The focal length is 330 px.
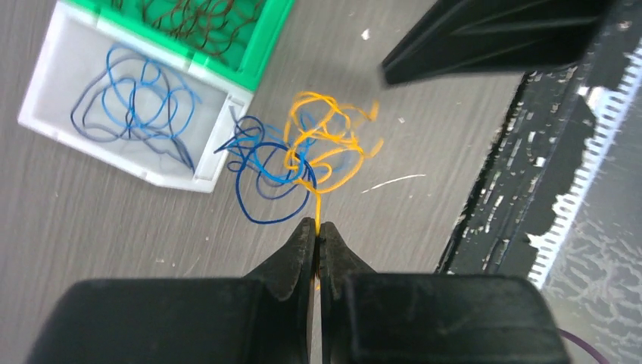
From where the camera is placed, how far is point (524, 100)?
1.288 ft

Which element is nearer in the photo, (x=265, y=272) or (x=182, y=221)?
(x=265, y=272)

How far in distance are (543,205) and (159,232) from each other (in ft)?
1.58

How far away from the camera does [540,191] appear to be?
408 mm

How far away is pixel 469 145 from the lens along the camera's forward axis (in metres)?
0.40

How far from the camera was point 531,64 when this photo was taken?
135mm

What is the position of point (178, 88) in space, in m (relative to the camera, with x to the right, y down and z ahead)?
(-0.163, -0.109, 0.372)

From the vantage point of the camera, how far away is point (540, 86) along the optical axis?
39.0 centimetres

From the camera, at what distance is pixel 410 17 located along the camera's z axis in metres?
0.37

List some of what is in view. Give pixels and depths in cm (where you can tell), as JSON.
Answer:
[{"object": "white bin", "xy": [53, 83], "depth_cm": 30.8}, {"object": "orange-yellow cable", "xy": [319, 201]}, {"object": "green bin", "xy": [257, 64], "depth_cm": 34.2}]

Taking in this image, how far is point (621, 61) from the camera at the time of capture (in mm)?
385

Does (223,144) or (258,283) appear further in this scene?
(223,144)

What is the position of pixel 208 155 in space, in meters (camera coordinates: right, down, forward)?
(-0.120, -0.030, 0.349)

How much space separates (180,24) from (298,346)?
391mm

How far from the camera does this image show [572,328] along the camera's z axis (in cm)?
43.9

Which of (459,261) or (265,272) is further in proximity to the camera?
(459,261)

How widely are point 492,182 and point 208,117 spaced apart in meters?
0.35

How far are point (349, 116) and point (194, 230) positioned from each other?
237mm
